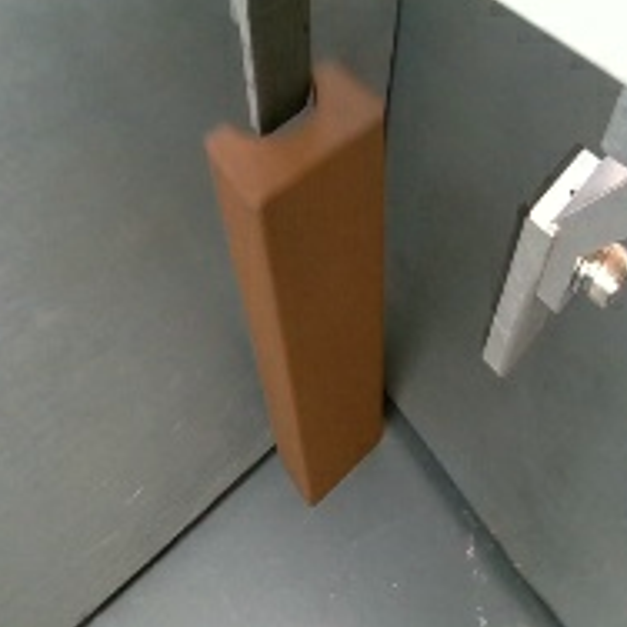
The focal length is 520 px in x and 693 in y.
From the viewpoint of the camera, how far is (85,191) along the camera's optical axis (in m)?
0.230

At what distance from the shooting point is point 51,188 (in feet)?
0.737

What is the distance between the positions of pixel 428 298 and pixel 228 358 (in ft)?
0.331

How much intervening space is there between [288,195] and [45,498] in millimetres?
159

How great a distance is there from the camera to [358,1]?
10.80 inches

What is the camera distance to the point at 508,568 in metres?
0.233

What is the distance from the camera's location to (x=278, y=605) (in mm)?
237

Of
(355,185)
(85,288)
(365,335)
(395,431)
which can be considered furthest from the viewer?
(395,431)

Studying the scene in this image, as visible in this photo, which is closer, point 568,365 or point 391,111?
point 568,365

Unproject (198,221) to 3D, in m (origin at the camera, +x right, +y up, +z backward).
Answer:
(-0.053, 0.032, -0.248)

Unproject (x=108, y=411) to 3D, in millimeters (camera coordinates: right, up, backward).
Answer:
(-90, -33, -236)

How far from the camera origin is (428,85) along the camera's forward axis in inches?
10.54

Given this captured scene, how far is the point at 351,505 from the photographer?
0.255 metres

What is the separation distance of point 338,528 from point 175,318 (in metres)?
0.107

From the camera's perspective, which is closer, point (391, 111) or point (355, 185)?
point (355, 185)

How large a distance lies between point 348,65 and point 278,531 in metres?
0.181

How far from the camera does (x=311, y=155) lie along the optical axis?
14.8cm

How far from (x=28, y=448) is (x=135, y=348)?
0.170ft

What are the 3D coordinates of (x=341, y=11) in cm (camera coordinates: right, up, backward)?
(1.5, 11.8, -27.1)

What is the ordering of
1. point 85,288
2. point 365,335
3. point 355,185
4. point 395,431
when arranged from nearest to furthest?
point 355,185 → point 365,335 → point 85,288 → point 395,431

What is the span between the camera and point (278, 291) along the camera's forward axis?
16.3 cm

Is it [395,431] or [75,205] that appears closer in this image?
[75,205]

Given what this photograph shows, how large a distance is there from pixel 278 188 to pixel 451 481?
0.163 meters
